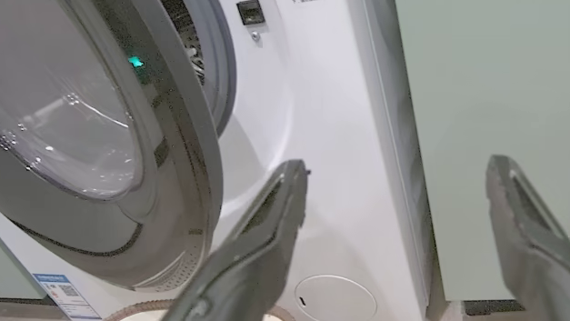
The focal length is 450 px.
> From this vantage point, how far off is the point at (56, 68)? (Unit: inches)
22.5 in
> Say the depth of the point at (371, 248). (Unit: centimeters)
53.7 cm
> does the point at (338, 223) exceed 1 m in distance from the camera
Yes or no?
No
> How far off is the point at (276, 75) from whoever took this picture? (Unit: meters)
0.450 m
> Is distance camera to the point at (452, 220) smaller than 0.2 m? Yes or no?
No
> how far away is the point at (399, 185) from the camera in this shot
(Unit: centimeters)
48.1 cm
